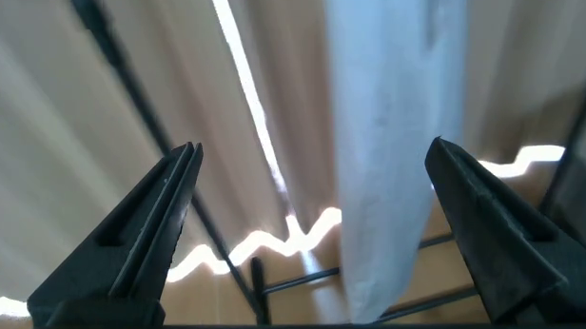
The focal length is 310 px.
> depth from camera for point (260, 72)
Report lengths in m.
~0.715 metres
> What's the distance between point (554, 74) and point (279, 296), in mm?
~962 millimetres
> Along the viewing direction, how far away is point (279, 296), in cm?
~94.6 centimetres
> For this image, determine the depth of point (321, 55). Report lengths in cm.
~70.8 centimetres
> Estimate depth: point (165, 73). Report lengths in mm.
~678 millimetres
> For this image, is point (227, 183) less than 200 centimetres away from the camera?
Yep
